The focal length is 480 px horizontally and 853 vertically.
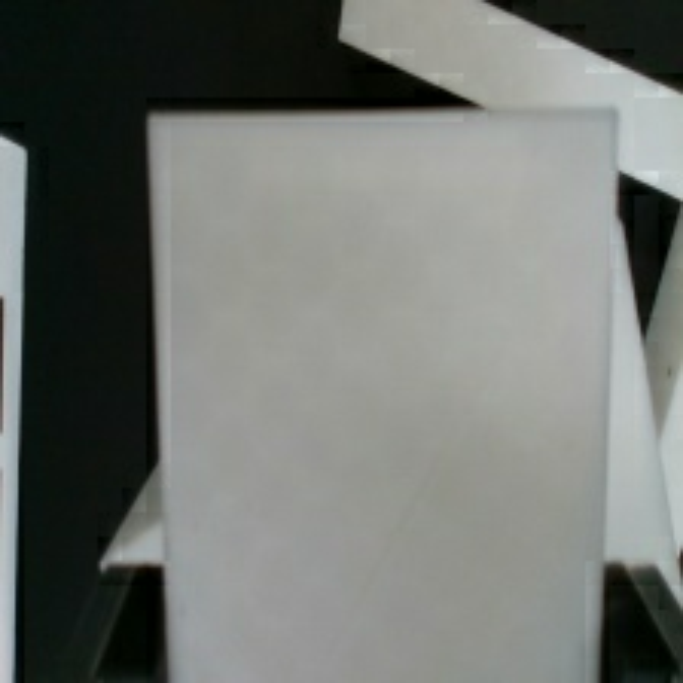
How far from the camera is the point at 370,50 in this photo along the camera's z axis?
0.189 meters

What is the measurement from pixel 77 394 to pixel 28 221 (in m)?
0.056

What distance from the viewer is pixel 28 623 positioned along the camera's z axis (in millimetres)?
292

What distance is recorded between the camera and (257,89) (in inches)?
8.71

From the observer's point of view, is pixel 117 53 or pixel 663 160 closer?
pixel 663 160

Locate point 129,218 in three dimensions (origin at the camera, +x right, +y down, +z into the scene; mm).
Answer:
(-108, -33, 241)

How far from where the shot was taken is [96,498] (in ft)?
0.888

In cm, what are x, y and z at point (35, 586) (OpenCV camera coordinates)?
(-18.5, 8.4, 28.7)

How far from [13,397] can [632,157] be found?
0.310 metres

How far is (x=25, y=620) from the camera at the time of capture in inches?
11.49

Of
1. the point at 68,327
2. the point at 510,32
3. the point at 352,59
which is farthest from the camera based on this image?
the point at 68,327

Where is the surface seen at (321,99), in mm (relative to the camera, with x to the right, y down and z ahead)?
(-11, -61, 218)

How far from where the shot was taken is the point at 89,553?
0.278 meters

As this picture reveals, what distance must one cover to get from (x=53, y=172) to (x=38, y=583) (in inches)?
5.56

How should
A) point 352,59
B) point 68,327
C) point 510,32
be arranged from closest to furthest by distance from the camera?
point 510,32 → point 352,59 → point 68,327

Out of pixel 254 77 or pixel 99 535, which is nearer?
pixel 254 77

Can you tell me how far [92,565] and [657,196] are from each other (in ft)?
1.003

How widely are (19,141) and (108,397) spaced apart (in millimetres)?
84

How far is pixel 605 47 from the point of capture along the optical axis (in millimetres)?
198

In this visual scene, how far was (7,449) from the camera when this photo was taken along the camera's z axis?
0.270 metres

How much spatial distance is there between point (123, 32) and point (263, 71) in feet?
0.221

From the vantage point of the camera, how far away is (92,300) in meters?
0.251

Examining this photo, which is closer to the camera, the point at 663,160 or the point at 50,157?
the point at 663,160
